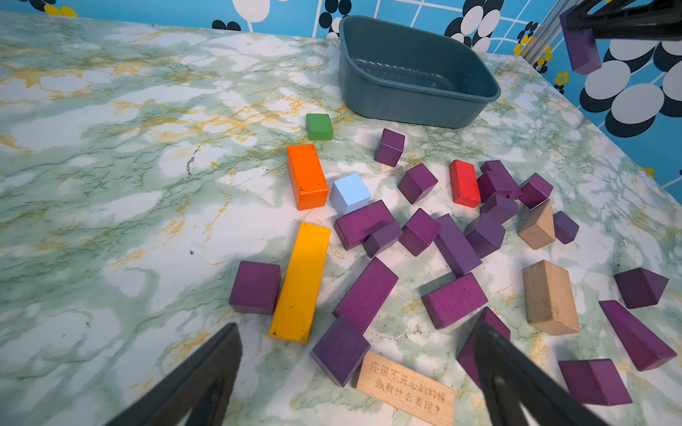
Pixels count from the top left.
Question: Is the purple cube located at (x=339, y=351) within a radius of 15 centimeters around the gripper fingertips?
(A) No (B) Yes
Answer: (B) Yes

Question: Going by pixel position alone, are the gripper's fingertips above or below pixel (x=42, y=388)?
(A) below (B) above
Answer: (B) above

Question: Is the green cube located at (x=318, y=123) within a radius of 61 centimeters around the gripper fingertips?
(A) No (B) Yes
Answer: (B) Yes

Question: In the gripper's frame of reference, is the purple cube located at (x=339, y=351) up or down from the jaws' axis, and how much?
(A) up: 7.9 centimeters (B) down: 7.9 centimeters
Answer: (B) down: 7.9 centimeters

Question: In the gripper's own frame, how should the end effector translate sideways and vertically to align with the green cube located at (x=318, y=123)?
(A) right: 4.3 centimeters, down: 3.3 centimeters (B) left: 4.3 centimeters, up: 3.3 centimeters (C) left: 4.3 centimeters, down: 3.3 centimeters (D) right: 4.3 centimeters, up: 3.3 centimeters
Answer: (B) left: 4.3 centimeters, up: 3.3 centimeters

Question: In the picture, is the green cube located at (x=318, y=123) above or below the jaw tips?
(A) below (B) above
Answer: (B) above

